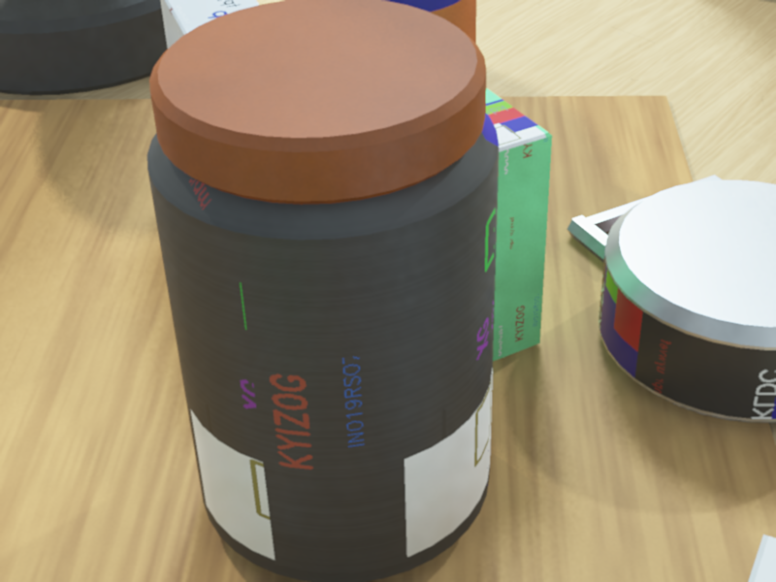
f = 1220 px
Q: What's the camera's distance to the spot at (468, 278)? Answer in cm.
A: 26.5 centimeters
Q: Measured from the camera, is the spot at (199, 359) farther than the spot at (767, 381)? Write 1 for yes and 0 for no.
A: 0
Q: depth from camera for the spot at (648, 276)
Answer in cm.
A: 35.1 centimeters
